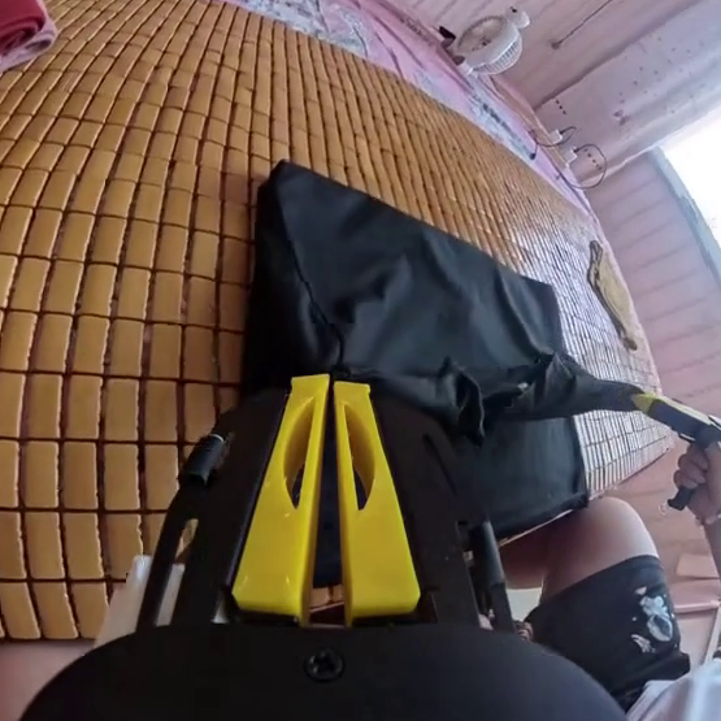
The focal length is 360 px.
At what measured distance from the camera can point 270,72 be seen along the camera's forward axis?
1.323 ft

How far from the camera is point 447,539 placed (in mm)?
69

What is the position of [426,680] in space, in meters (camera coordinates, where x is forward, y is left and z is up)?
(0.041, -0.011, -0.047)

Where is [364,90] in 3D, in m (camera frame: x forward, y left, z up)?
(0.526, -0.012, 0.457)

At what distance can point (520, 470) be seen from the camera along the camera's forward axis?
38.1 cm

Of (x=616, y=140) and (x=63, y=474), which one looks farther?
(x=616, y=140)

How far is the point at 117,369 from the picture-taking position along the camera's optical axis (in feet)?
0.654

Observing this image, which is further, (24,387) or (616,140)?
(616,140)

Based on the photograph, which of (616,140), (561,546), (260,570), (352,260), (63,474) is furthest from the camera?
(616,140)

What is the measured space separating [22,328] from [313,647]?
24.8cm

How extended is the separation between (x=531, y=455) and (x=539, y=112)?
2.188m

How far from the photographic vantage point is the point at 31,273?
17.9 centimetres

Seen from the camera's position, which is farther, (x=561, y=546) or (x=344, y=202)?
(x=561, y=546)

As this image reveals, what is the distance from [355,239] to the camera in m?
0.338

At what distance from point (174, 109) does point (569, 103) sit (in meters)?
2.211

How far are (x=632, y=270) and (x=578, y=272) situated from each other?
3.560 ft

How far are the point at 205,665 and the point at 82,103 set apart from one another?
422 millimetres

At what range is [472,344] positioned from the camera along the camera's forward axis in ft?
1.260

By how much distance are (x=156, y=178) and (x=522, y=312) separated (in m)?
0.466

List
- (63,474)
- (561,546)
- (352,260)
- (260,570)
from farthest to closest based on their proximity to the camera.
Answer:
(561,546), (352,260), (63,474), (260,570)

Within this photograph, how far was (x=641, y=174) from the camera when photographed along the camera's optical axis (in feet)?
4.495

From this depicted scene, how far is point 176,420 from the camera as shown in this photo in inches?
8.32

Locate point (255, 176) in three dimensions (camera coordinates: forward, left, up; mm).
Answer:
(319, 99, 178)
